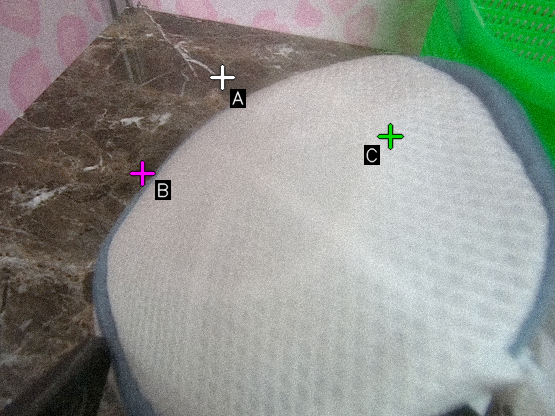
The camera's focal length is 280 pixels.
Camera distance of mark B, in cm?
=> about 19.8 centimetres
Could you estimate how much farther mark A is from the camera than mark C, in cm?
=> about 19.9 centimetres
